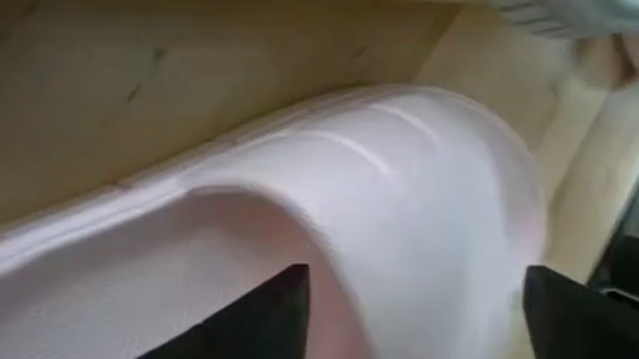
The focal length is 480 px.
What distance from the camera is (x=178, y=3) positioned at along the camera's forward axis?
118 millimetres

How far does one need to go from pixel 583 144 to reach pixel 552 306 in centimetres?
20.6

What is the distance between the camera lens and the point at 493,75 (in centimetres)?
19.3

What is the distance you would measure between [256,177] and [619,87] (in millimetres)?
258

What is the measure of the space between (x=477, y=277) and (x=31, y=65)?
12.5 cm

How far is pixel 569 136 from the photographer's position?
0.243 meters

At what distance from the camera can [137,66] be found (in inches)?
4.59

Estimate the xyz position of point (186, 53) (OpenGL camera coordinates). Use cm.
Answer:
(-3.1, 3.0, -12.2)

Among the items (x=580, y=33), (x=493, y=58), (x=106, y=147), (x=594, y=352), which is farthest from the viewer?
(x=493, y=58)

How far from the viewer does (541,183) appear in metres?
0.235

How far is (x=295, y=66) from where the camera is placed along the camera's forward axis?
0.139 metres

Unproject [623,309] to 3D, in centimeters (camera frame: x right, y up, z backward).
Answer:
(5.2, -2.2, -7.5)

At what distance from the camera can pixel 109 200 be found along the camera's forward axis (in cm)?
11.0

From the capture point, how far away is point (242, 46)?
129 millimetres

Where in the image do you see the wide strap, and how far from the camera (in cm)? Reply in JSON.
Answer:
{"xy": [395, 190], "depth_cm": 12.1}

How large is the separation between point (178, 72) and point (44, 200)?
0.135ft

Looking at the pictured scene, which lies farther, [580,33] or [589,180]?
[589,180]

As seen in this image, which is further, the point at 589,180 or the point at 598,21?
the point at 589,180
